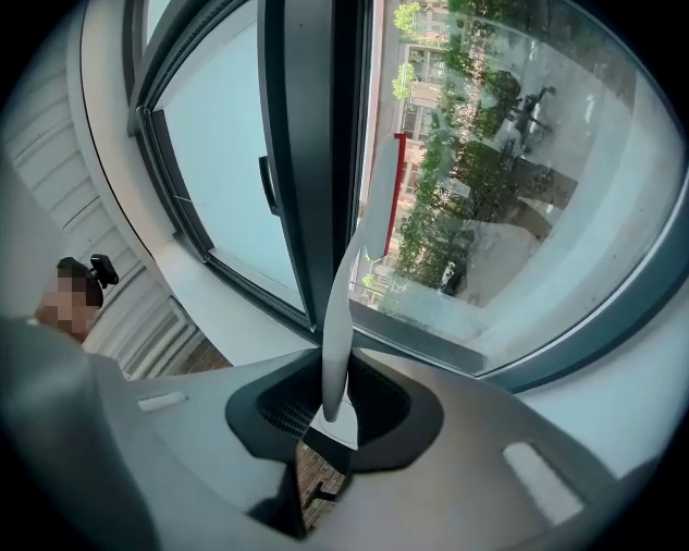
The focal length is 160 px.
Operator: Camera-wise, the squeegee seen at (x=339, y=311) or the spot at (x=459, y=192), which is closer?
Robot: the squeegee seen at (x=339, y=311)
Operator: Depth reading at the spot at (x=198, y=321)? (in inches)
Robot: around 24.1 in
Operator: closest to cam between the spot at (x=273, y=154) and the spot at (x=490, y=269)?
Robot: the spot at (x=273, y=154)
Operator: Calculate the distance from the spot at (x=273, y=154) to the squeegee seen at (x=339, y=311). (in inches)
Robot: around 8.6 in
Operator: What distance separates the spot at (x=296, y=306) from the camera? (in inches)
Robot: around 24.5 in
Operator: Looking at this photo, what's the depth of the spot at (x=328, y=174)? (in inches)
Robot: around 7.4 in
